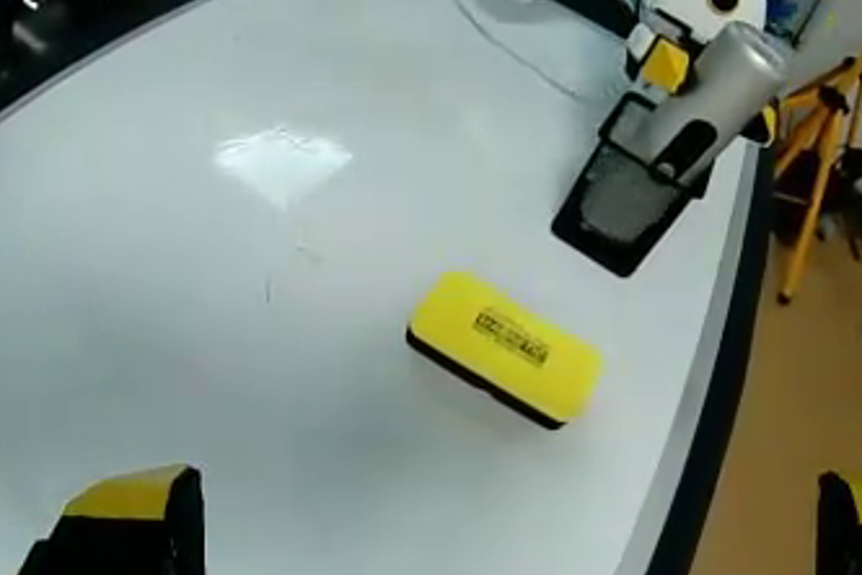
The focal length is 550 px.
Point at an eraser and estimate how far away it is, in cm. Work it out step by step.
Pixel: (503, 348)
Edges: (424, 298), (588, 398)
Apparent span = sqrt((588 - 424)^2 + (398 - 298)^2) = 192 px
True span: about 10.9 cm
Distance = focal length * true span / apparent span = 550 * 10.9 / 192 = 31.2 cm
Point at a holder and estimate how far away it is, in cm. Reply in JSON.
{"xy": [640, 192], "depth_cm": 35.6}
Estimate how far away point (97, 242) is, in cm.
28.0
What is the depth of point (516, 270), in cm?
37.6
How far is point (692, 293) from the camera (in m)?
0.416
